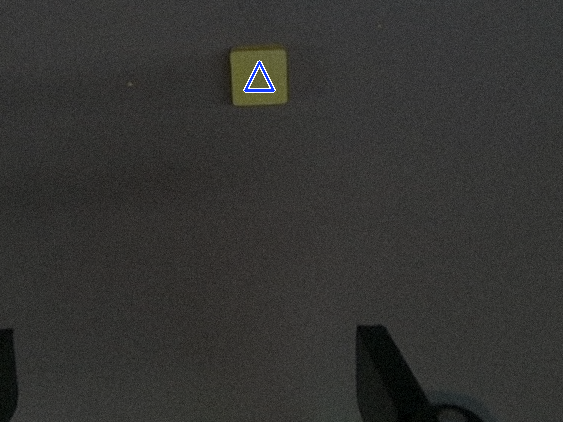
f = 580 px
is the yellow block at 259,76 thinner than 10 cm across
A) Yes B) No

A)

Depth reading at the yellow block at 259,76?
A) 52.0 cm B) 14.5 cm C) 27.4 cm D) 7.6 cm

A)

